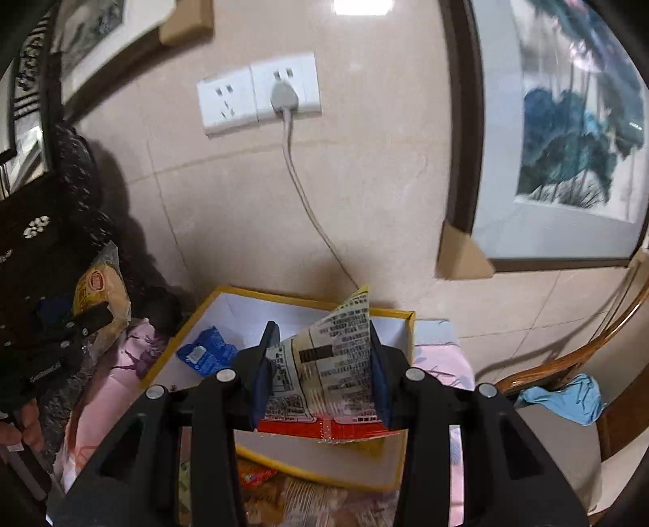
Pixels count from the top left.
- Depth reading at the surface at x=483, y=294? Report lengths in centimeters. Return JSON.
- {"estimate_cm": 40.3}
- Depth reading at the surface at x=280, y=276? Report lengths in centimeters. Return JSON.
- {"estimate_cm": 43.2}
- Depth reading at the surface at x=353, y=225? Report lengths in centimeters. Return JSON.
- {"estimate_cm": 35.9}
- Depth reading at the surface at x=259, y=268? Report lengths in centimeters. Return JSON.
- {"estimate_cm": 42.6}
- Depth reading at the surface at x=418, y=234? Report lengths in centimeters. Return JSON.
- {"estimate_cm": 35.4}
